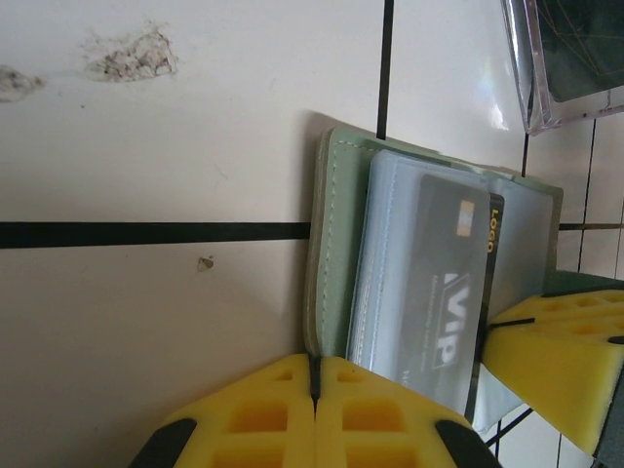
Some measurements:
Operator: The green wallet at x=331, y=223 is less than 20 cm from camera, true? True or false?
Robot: true
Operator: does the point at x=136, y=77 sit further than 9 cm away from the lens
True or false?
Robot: false
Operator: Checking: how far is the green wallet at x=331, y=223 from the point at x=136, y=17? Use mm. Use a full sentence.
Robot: A straight line from the green wallet at x=331, y=223 to the point at x=136, y=17 would be 54 mm long.
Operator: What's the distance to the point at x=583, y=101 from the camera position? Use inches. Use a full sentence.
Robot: From the viewpoint of this photo, the point at x=583, y=101 is 6.2 in away.
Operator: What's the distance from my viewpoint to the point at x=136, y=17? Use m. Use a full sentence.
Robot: The depth of the point at x=136, y=17 is 0.064 m.
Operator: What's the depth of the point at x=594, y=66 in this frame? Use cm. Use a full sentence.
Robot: The distance between the lens and the point at x=594, y=66 is 14.8 cm.
